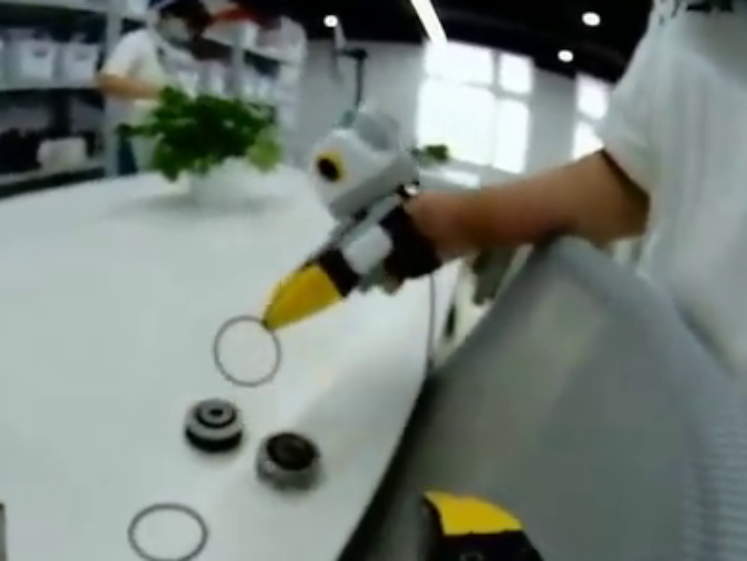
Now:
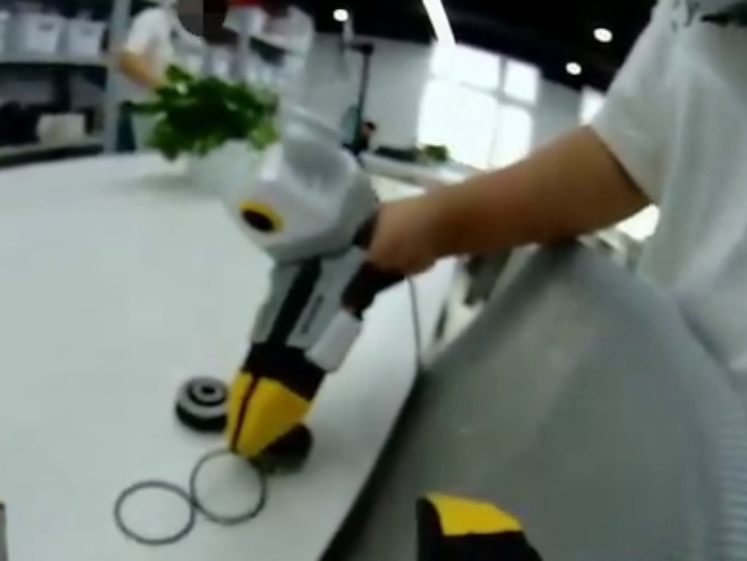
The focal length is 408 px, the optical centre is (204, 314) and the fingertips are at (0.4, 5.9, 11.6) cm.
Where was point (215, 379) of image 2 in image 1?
[222, 401]
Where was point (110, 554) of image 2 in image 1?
out of view
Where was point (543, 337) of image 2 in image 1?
[545, 336]
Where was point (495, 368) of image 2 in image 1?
[500, 370]
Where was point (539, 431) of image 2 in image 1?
[542, 433]
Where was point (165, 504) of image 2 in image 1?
[178, 525]
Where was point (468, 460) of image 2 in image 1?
[475, 466]
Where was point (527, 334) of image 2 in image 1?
[531, 333]
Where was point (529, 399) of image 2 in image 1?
[533, 400]
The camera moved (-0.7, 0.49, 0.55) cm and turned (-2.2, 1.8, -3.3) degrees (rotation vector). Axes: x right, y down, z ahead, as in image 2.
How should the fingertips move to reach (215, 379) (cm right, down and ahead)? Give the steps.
Match in image 1: (222, 401)
Lens distortion: small
Corrected for the turn = (222, 401) rotated by (2.2, -1.8, 3.3) degrees = (205, 385)
Parallax in x = 205 - 215 = -10 px
Pixels from centre = 205 - 204 = 1 px
Depth = (focal length * move right - pixels from centre * move ahead) / parallax = (408 * (-0.7) - 1 * 0.55) / (-10) = (-285.6 - 0.55) / (-10) = -286.15 / (-10) = 28.6 cm
Right of the camera = (x - centre x) * depth / focal length = (215 - 204) * 28.6 / 408 = 0.8 cm
Down from the camera = (y - centre y) * depth / focal length = (379 - 314) * 28.6 / 408 = 4.6 cm
From the fingertips = (right, down, depth) - fingertips = (0.8, 4.6, 28.6) - (0.4, 5.9, 11.6) = (0.4, -1.3, 17.0) cm
If I closed now, would that point be between the fingertips? no
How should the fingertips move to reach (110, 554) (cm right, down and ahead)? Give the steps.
Match in image 1: out of view, so can't triangulate
Depth: about 18.5 cm
Right of the camera: about -5.0 cm
Down from the camera: about 12.7 cm
From the fingertips = (right, down, depth) - fingertips = (-5.0, 12.7, 18.5) - (0.4, 5.9, 11.6) = (-5.4, 6.8, 6.9) cm
If I closed now, would that point be between the fingertips? no
